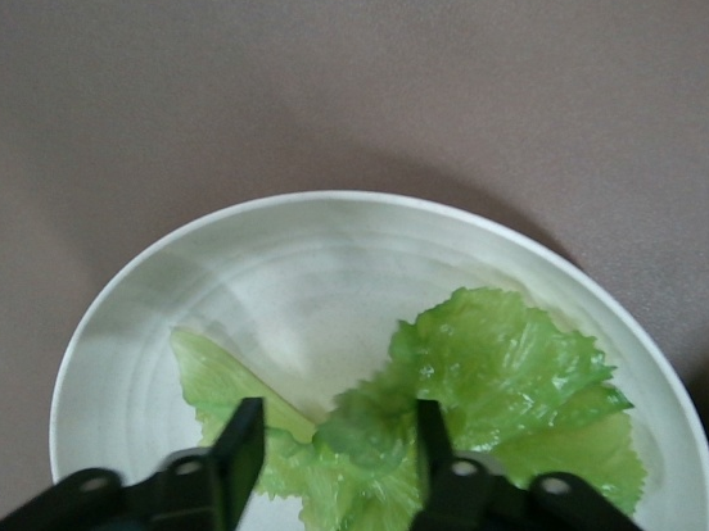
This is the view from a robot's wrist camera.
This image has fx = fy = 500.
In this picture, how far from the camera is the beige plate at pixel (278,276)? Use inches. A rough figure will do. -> About 7 inches
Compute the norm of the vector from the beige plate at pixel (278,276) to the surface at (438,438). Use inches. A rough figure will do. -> About 3 inches
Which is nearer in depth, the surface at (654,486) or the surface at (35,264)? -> The surface at (654,486)
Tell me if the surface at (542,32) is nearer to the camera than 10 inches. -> Yes
